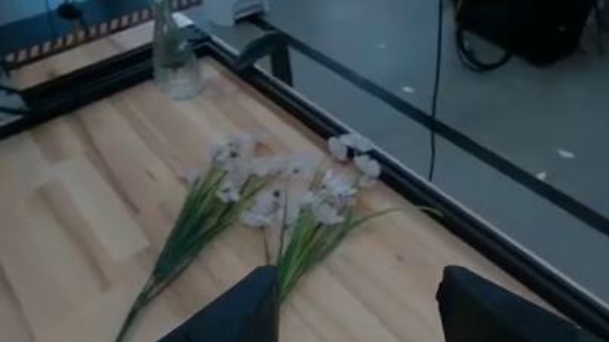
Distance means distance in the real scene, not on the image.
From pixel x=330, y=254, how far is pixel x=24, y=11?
305.9 centimeters
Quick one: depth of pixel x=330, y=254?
50.0 centimeters
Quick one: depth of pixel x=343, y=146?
58.9 centimeters
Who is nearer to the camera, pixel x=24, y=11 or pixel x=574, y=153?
pixel x=574, y=153
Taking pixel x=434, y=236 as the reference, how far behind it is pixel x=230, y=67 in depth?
27.0 centimeters
